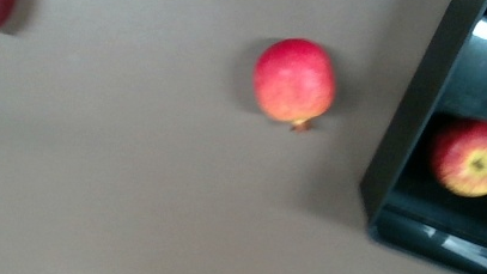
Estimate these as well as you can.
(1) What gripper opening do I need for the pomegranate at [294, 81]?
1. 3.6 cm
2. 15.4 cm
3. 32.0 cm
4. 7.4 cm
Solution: 4
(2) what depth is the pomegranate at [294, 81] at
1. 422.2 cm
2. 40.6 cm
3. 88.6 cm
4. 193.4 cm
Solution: 2
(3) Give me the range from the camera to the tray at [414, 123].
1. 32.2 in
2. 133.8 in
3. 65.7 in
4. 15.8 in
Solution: 4
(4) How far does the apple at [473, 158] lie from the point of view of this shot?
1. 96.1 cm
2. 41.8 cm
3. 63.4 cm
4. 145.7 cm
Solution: 2
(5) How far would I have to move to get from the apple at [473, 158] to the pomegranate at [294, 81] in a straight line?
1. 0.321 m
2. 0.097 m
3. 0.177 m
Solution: 3
